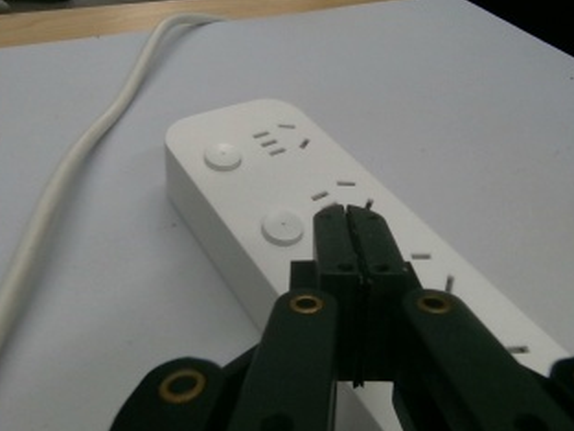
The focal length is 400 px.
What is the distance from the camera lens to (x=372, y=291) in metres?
0.075

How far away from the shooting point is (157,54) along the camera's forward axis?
0.262 metres

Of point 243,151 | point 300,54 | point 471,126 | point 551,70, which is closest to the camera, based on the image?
point 243,151

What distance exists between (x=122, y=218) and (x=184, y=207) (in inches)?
1.10

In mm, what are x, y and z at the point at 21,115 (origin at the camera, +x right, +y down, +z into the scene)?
(-134, -51, 206)

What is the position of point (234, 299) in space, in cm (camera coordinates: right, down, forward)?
(-2.0, 3.2, 15.3)

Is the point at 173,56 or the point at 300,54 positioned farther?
the point at 300,54

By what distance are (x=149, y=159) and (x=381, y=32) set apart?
0.242m

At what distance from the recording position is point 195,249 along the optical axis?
0.545 ft

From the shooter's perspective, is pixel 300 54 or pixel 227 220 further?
pixel 300 54

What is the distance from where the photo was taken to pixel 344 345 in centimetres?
7.7

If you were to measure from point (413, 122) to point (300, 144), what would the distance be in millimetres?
114

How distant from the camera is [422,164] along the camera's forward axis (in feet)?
0.738

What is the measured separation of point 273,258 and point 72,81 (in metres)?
0.177

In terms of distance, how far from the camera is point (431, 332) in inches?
2.45

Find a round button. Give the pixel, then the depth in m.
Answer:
(282,225), 0.139 m

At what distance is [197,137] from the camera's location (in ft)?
0.545

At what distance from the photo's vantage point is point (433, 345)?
0.195 feet
